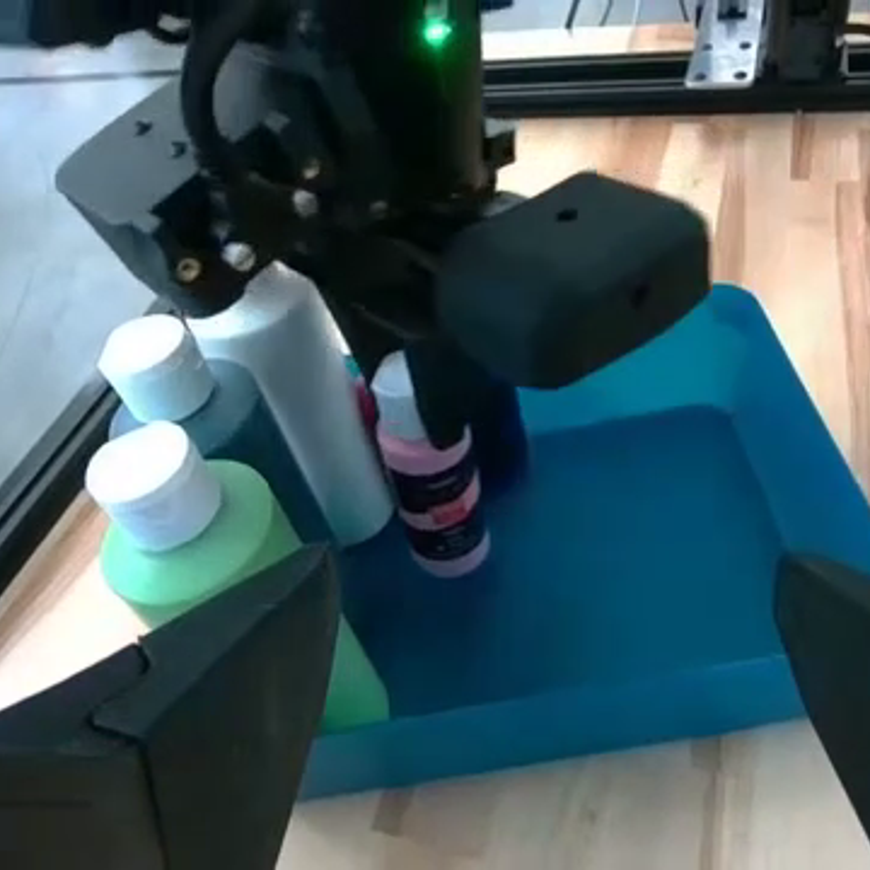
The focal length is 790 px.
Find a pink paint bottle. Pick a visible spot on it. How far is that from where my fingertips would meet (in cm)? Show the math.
Where the fingertips would meet: pixel (560, 578), depth ~ 11.0 cm
Pink paint bottle: pixel (436, 479), depth ~ 28.8 cm
Forward = object depth - fingertip depth = 28.8 - 11.0 = 17.8 cm
Right of the fingertips ~ -2.9 cm
Down from the fingertips ~ -0.5 cm
Total distance = sqrt(forward**2 + right**2 + down**2) = sqrt(17.8**2 + (-2.9)**2 + (-0.5)**2) = 18.0 cm
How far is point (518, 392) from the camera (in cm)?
38.9
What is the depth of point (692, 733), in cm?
28.2
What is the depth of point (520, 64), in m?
0.679
